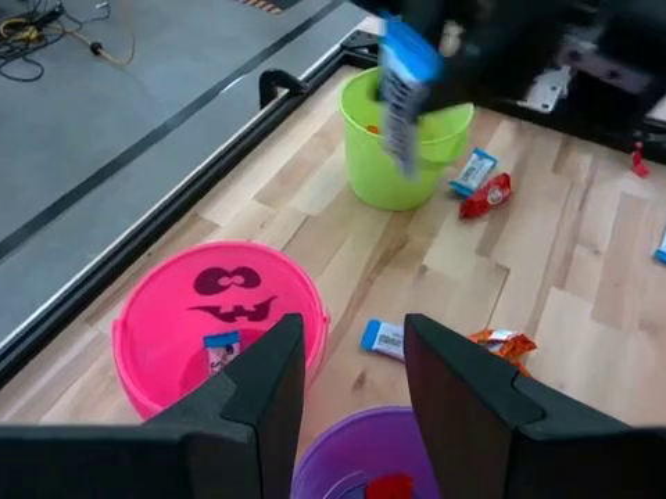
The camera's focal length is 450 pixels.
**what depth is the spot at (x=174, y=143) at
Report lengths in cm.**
193.1 centimeters.

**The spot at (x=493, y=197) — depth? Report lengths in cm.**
54.5 centimeters.

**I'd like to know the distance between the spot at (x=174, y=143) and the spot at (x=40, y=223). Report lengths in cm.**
62.1 centimeters.

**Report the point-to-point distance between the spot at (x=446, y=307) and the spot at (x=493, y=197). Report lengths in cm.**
16.3 centimeters.

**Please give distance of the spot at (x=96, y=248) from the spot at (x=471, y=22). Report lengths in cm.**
161.3 centimeters.

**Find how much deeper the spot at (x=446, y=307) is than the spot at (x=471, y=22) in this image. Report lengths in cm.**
22.2 centimeters.

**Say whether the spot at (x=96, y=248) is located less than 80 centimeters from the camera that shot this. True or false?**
False.

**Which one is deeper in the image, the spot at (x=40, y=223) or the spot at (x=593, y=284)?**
The spot at (x=40, y=223).

